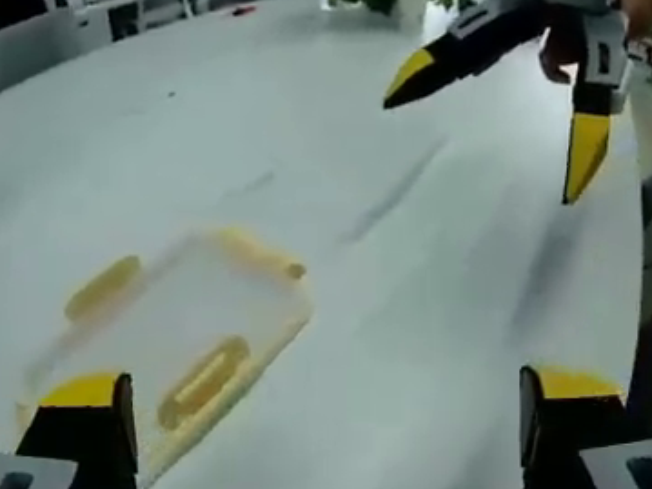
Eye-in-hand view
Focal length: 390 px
lens-to-point (229, 426) distance (millimetres) = 178
point (326, 173) observed depth (millimetres) = 337
measured depth of point (533, 282) (millimetres) = 237
estimated depth of point (605, 289) (millimetres) = 226
point (39, 40) farther than point (22, 249) by (millimetres) = 449
